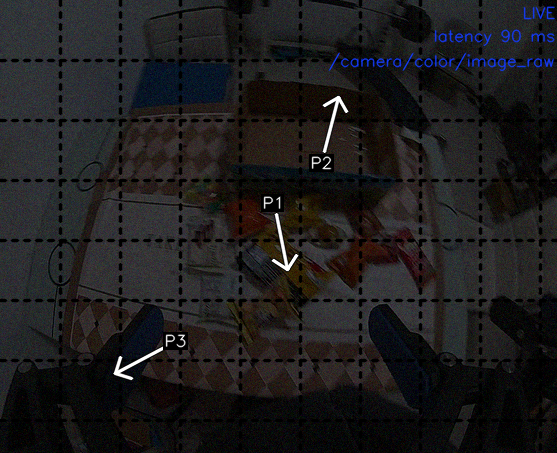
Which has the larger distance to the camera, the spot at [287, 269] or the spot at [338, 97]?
It would be the spot at [338, 97].
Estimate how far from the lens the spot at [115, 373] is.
65 mm, roughly.
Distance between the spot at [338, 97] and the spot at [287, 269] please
Estimated: 420 mm.
